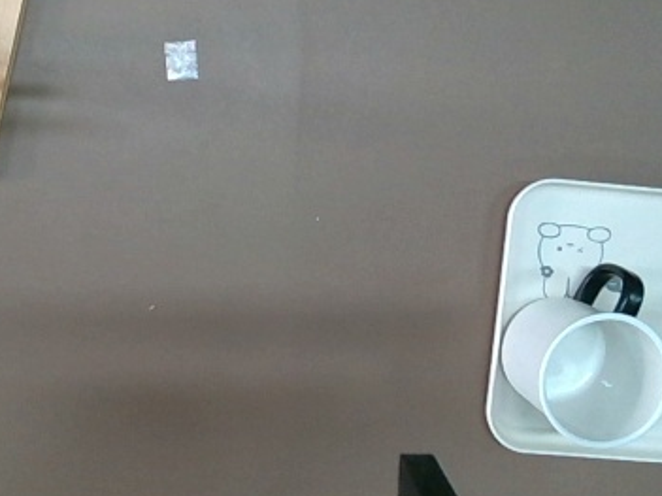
Prompt: Going by the photo, to move the cup to where the small pale scrap is, would you go right or left?
Response: left

Prompt: Does the cup come in wider than 200mm? Answer yes or no.
Response: no

Prompt: For moving the cup to the small pale scrap, state the direction in the image: up or down.
Response: up

